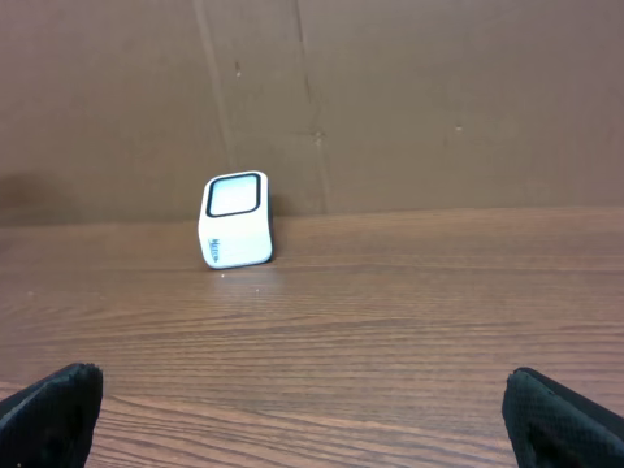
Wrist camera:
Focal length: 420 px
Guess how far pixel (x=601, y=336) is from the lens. 345 millimeters
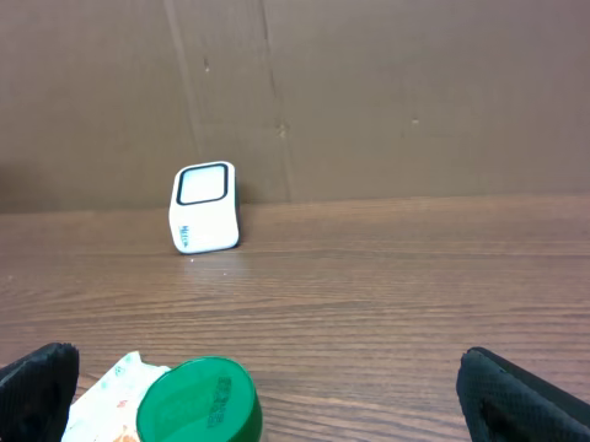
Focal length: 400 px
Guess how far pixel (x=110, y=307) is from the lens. 446 millimeters
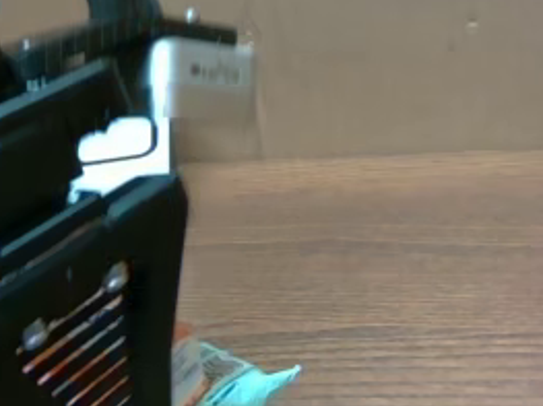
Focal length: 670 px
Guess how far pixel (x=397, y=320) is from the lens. 410 millimeters
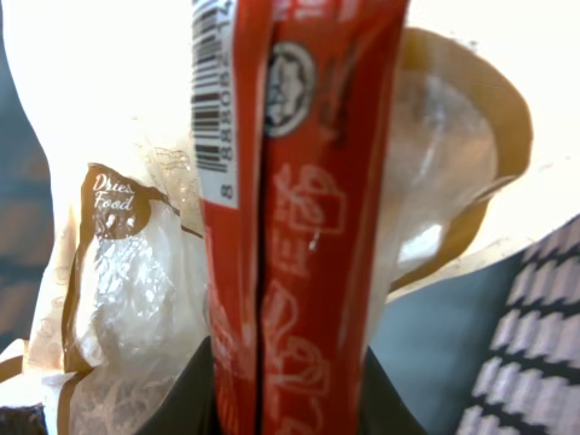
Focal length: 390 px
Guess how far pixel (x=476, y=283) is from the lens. 336 millimeters
